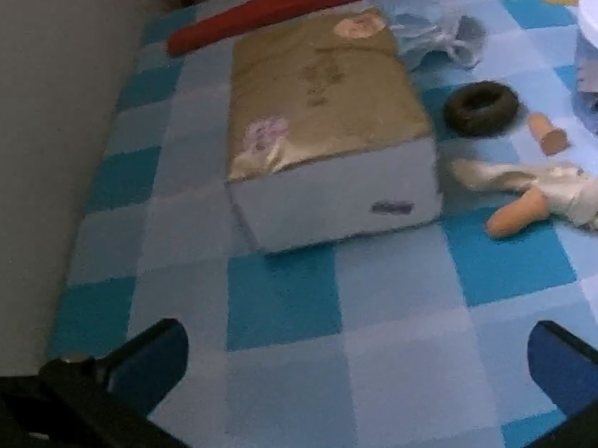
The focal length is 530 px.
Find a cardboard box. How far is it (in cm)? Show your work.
Location: (330, 154)
Edges: (228, 145), (423, 109)
Size in pixels = √((423 − 228)² + (145 − 109)²) = 198 px
Real size ≈ 9.1 cm
Depth = focal length × real size ÷ size in pixels = 530 × 9.1 ÷ 198 = 24.4 cm
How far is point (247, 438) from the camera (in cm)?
20.3
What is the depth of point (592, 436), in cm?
6.7
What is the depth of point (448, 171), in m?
0.293
